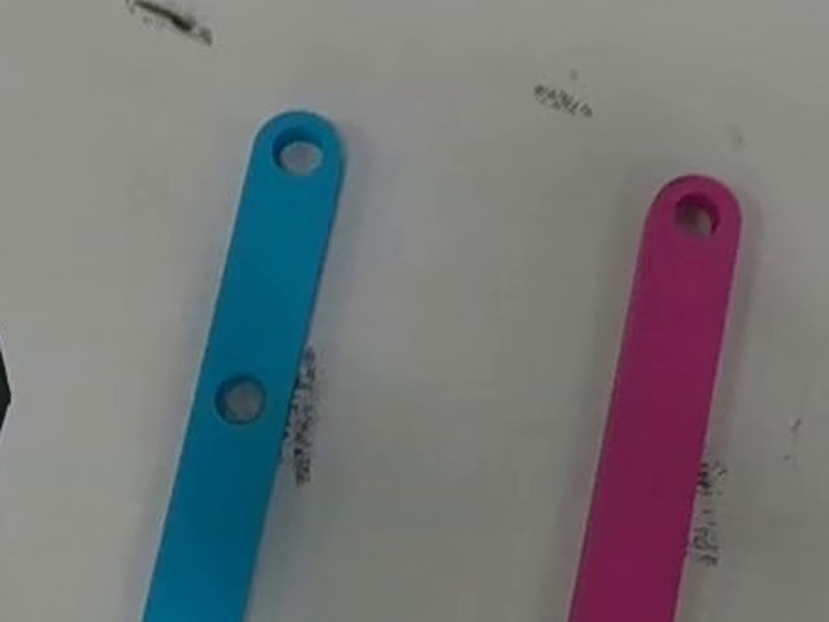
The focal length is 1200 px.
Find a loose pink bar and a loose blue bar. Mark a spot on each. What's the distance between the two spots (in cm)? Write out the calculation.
Loose pink bar: at (644, 514), depth ≈ 22.0 cm
Loose blue bar: at (241, 408), depth ≈ 23.0 cm
Difference across the image ≈ 7.8 cm
Depth difference = 23.0 − 22.0 = 1.0 cm
Distance = √(difference across the image² + depth difference²) = √(7.8² + 1.0²) = 7.9 cm
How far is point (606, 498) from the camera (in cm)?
22.1
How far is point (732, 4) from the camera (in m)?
0.25
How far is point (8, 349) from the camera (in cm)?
23.7
